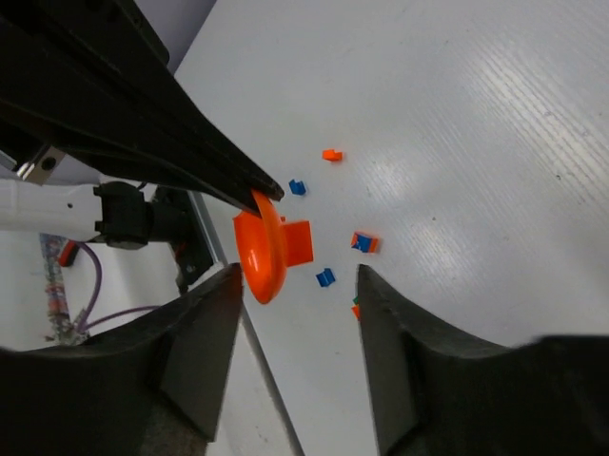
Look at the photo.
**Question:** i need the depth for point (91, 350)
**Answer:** 2.5 inches

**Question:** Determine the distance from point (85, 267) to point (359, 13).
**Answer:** 32.9 inches

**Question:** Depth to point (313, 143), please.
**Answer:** 17.4 inches

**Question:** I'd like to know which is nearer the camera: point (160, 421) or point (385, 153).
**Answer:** Point (160, 421)

